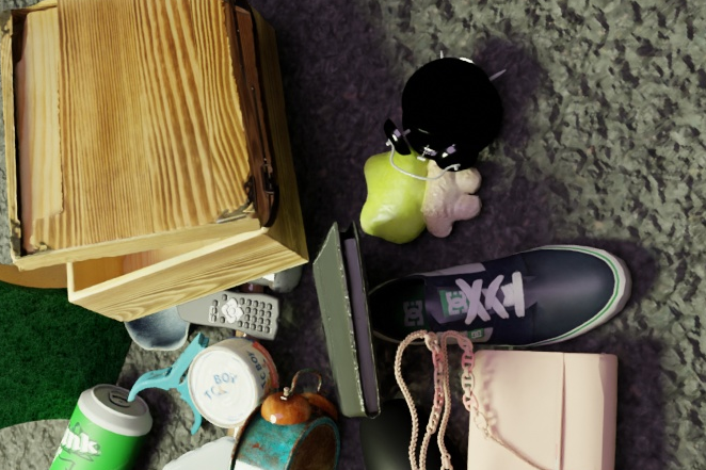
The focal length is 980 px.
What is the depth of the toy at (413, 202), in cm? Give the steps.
Endpoints: (363, 204), (481, 204)
True size ~ 11.0 cm
Size in the image = 481 - 363 = 118 px
Depth = focal length * true size / size in the image = 980 * 11.0 / 118 = 91.4 cm
